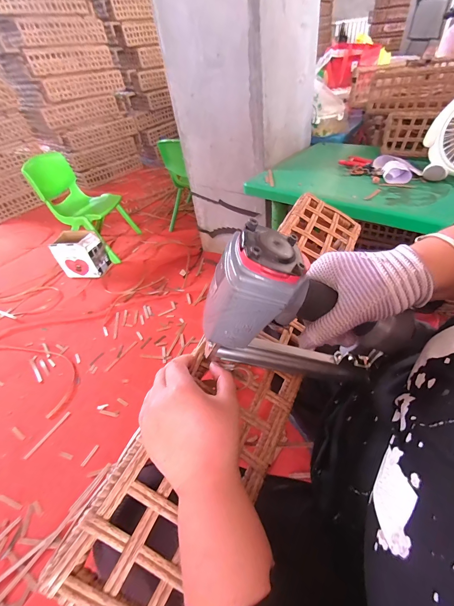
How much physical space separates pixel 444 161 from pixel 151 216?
1.857 m

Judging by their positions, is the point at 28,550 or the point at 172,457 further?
the point at 28,550

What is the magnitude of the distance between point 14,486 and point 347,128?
1824 mm

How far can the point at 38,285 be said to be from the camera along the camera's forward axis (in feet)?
5.523

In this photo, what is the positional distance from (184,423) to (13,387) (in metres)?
1.266

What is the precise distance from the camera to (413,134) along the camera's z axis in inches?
36.44

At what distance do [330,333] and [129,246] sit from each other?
6.059 feet

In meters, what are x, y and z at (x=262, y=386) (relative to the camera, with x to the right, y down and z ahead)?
(0.043, 0.100, 0.326)

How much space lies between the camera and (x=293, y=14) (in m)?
0.912

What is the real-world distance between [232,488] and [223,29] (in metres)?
1.199

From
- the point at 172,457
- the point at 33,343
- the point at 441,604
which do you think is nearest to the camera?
the point at 441,604

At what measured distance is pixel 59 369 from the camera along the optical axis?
120.5cm

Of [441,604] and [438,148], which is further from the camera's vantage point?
[438,148]

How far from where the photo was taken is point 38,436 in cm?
99.8

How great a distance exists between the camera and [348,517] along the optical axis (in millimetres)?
250

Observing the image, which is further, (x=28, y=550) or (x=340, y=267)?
(x=28, y=550)

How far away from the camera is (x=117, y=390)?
1075 millimetres

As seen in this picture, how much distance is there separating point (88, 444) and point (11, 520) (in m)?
0.254

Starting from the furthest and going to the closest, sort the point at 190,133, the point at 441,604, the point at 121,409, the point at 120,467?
the point at 190,133 > the point at 121,409 > the point at 120,467 > the point at 441,604

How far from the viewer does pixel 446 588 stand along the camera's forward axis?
119mm

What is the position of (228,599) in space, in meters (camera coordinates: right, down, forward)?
(0.001, 0.187, 0.169)

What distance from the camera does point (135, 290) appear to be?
1533mm

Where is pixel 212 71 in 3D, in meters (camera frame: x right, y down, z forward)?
(-0.045, -0.788, 0.978)
